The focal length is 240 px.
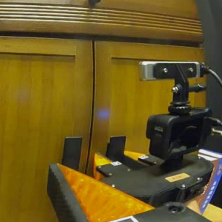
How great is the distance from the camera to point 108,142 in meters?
0.461

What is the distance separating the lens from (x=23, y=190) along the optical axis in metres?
0.408

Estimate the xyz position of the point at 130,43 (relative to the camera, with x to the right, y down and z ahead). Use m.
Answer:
(0.046, -0.145, 0.457)

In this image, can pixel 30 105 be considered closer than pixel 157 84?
Yes

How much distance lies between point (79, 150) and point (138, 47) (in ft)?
0.816

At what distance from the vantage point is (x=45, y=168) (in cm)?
41.8

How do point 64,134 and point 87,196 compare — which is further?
point 64,134

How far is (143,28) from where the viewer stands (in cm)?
46.1

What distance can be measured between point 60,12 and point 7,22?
0.337 ft

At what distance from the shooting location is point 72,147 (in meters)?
0.406

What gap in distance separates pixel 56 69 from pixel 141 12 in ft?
0.756

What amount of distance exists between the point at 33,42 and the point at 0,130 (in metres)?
0.187

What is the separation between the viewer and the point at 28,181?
0.410 meters

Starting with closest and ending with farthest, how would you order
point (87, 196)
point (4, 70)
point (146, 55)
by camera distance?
1. point (87, 196)
2. point (4, 70)
3. point (146, 55)

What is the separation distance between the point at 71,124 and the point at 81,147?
0.171ft

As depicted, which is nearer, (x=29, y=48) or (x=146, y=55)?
(x=29, y=48)

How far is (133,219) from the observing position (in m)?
0.099

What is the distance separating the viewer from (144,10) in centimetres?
46.3

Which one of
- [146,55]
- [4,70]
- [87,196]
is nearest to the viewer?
[87,196]

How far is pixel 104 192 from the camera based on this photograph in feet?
0.432

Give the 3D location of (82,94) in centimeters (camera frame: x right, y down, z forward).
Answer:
(-5.3, -3.3, 42.7)

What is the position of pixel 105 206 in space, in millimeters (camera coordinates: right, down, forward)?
(3, 56, 117)

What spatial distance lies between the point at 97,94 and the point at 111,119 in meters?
0.064
